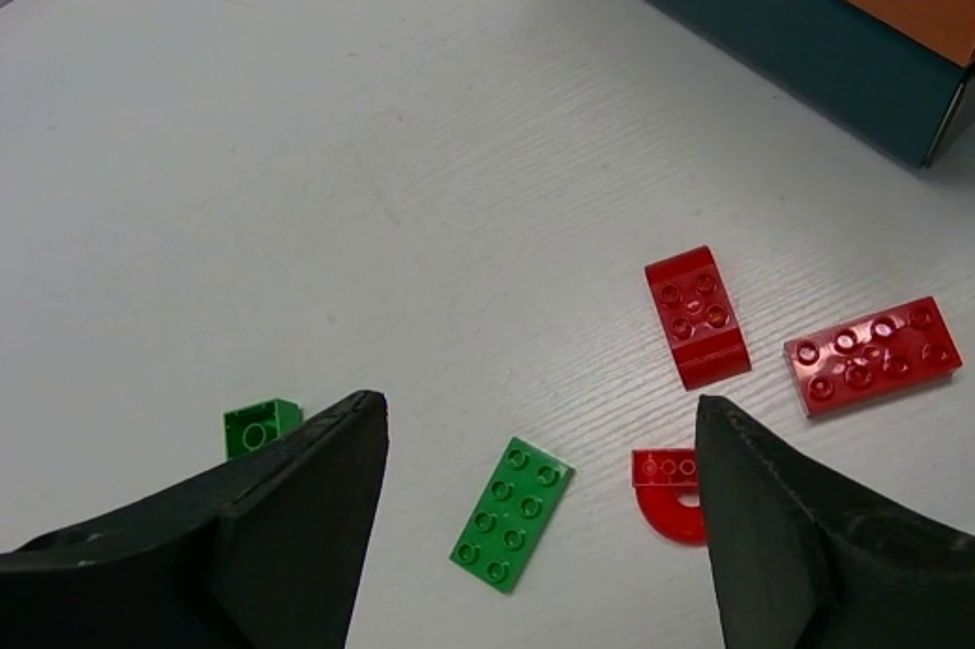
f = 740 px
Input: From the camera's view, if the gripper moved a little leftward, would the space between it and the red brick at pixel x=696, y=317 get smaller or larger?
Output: larger
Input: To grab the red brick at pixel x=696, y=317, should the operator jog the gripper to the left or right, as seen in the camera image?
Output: right
